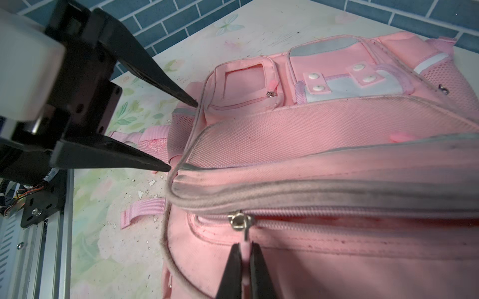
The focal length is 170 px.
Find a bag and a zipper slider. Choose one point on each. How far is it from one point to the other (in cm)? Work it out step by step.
Bag: at (326, 165), depth ≈ 10.3 cm
Zipper slider: at (240, 220), depth ≈ 9.9 cm
Difference across the image ≈ 6.1 cm
Depth difference = 10.3 - 9.9 = 0.4 cm
Total distance = √(difference across the image² + depth difference²) = √(6.1² + 0.4²) = 6.1 cm
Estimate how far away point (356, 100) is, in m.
0.164
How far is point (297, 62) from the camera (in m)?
0.256
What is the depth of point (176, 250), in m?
0.116
